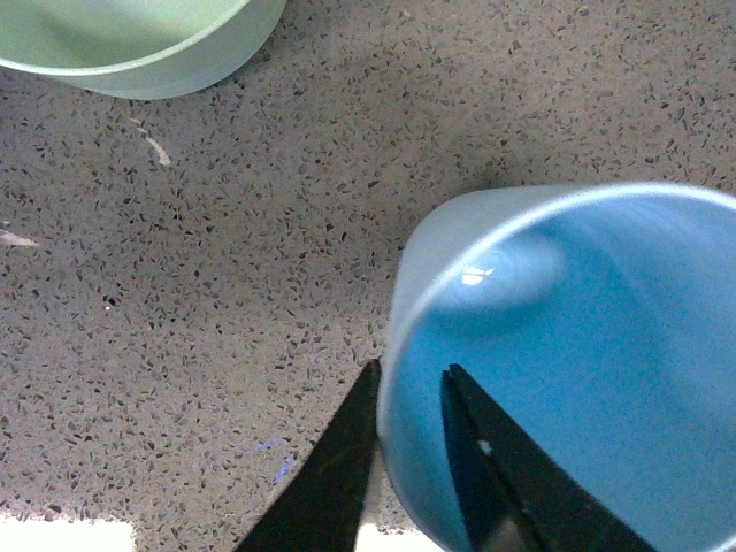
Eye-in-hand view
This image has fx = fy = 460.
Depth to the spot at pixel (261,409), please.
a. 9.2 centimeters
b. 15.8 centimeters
b. 15.8 centimeters
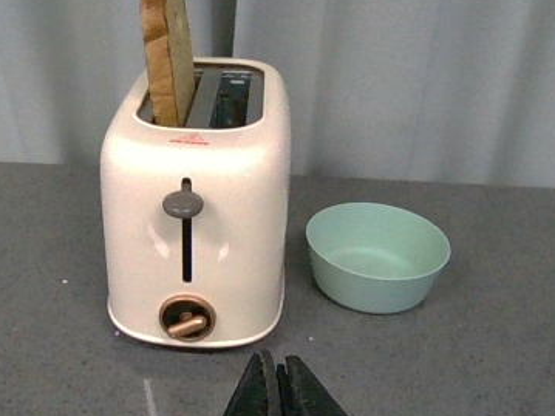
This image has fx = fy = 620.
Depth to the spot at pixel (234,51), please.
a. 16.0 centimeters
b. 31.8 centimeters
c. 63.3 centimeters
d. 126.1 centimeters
c. 63.3 centimeters
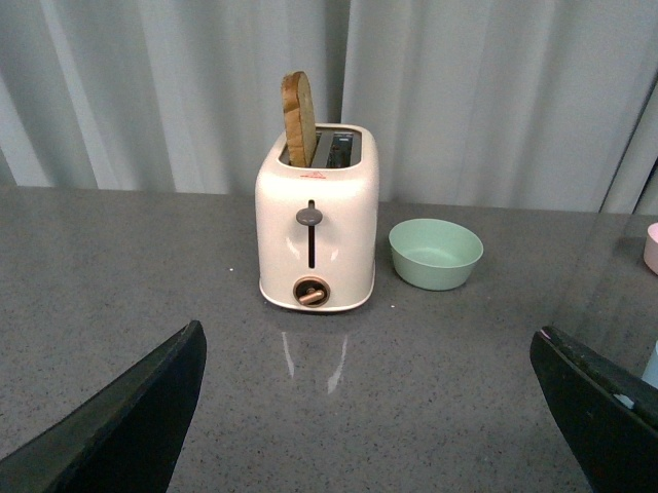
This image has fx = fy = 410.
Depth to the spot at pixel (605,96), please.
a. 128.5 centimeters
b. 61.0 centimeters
b. 61.0 centimeters
